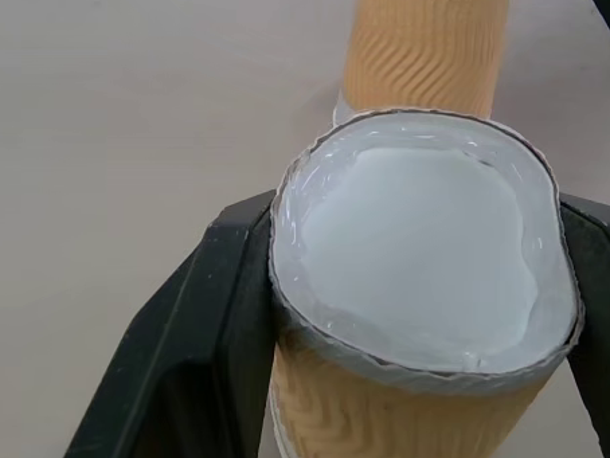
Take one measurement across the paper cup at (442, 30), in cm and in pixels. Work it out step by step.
Real span: about 5.7 cm
Edge pixels: (357, 14), (503, 43)
Apparent span = sqrt((503 - 357)^2 + (43 - 14)^2) = 149 px
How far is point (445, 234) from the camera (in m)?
0.089
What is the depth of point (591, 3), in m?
0.362
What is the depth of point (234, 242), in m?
0.077
